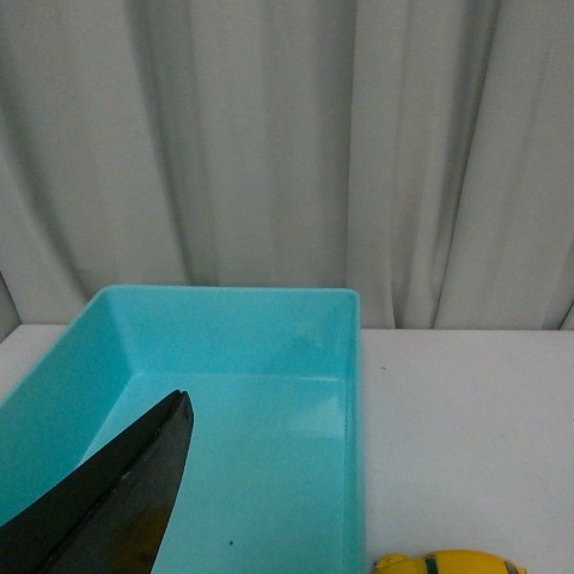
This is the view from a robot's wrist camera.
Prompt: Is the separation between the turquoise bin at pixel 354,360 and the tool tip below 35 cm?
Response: yes

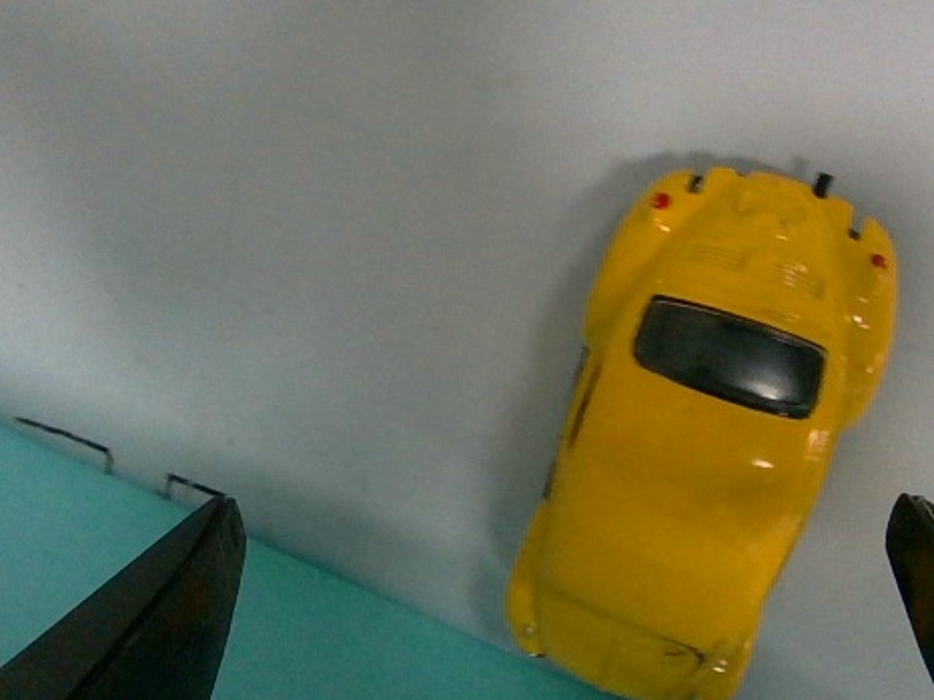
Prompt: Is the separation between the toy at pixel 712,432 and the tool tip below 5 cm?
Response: yes

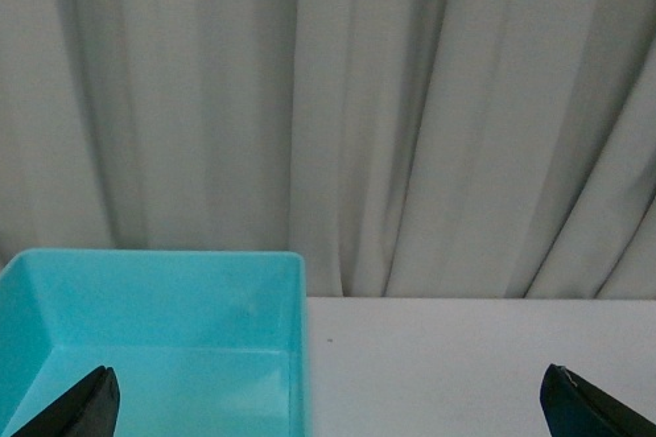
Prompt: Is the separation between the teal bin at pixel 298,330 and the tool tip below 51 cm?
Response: yes

